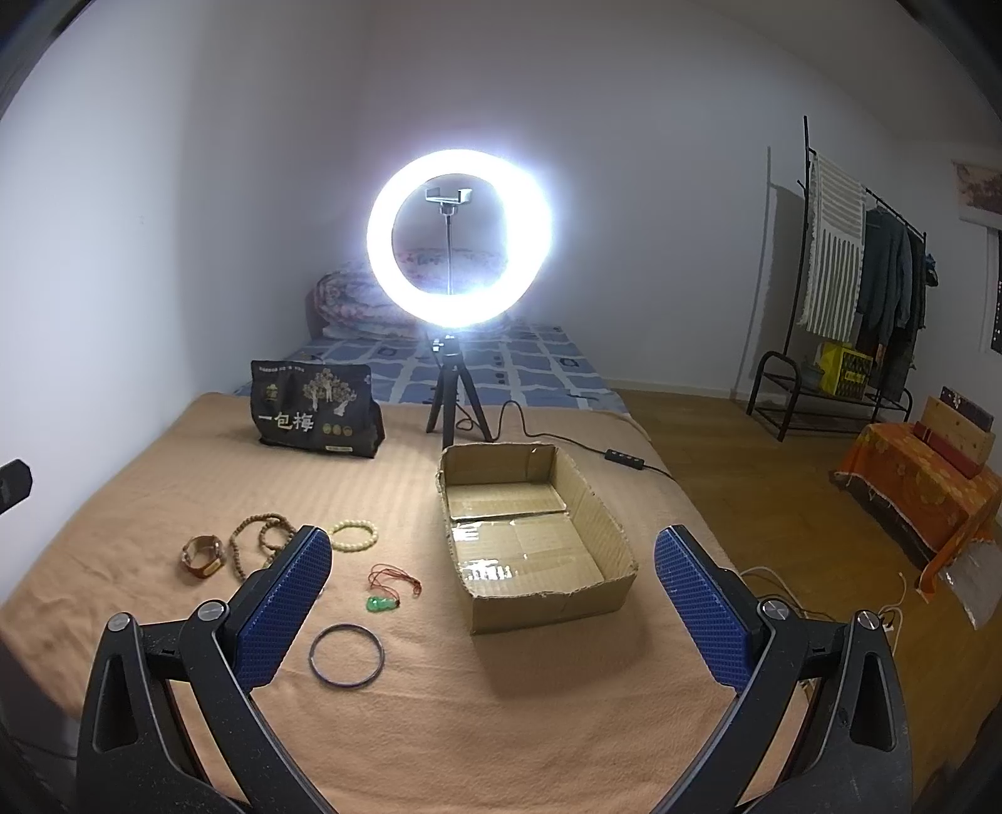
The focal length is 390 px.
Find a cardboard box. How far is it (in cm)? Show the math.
Position in the image: (540, 552)
Edges: (449, 545), (609, 513)
Apparent size = sqrt((609 - 449)^2 + (545 - 513)^2) = 163 px
True size: about 18.8 cm
Distance from the camera = focal length * true size / apparent size = 390 * 18.8 / 163 = 45.0 cm
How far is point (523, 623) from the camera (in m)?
0.321
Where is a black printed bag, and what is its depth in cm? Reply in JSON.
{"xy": [304, 405], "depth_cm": 57.9}
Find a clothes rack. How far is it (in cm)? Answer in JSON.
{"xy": [788, 419], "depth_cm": 143.0}
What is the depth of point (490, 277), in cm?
51.8
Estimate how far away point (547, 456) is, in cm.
54.7
